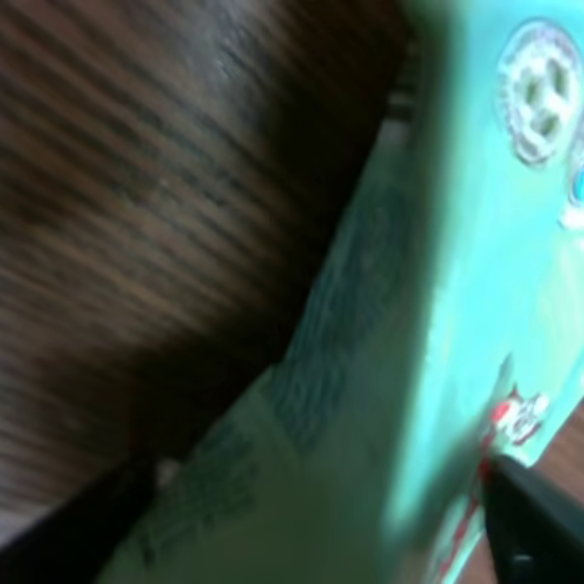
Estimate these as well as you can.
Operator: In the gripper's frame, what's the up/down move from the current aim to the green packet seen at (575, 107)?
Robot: 2.5 inches up
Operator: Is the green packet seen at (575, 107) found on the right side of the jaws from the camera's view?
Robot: yep
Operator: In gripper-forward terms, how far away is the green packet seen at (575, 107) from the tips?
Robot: 0.7 inches
